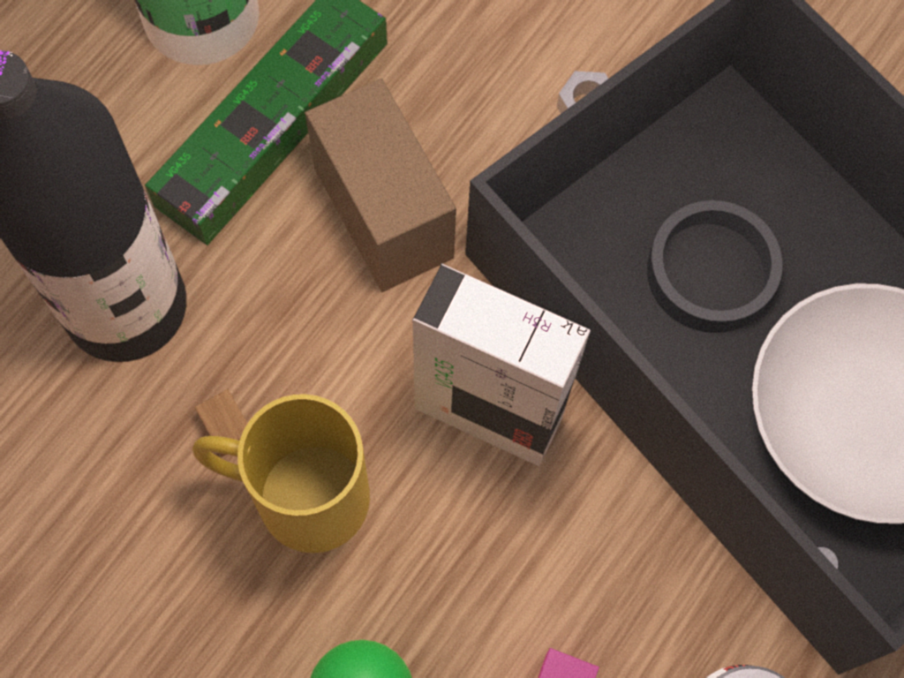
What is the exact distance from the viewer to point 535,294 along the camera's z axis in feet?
3.066

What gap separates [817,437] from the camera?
962 mm

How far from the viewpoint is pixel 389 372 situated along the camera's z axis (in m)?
0.980

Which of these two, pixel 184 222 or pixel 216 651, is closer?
pixel 216 651

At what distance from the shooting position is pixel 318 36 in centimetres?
102.6

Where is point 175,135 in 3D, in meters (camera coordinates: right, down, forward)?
(-0.204, -0.150, 1.039)

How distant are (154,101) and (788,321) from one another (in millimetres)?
487

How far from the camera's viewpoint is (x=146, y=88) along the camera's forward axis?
1052 mm

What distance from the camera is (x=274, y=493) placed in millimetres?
946

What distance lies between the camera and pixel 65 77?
1.054 m

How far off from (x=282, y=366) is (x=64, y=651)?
0.772 ft

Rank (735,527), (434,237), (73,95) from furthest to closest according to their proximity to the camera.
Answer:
(434,237)
(735,527)
(73,95)

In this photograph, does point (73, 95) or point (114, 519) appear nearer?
point (73, 95)

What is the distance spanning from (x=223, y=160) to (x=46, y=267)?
8.08 inches

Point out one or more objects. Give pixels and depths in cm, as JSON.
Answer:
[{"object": "mug", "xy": [298, 470], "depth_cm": 95.1}]

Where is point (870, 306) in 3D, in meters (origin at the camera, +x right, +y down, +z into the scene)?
(0.287, -0.022, 0.967)

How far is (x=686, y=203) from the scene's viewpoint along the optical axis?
1024 millimetres

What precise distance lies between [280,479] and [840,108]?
1.517 ft
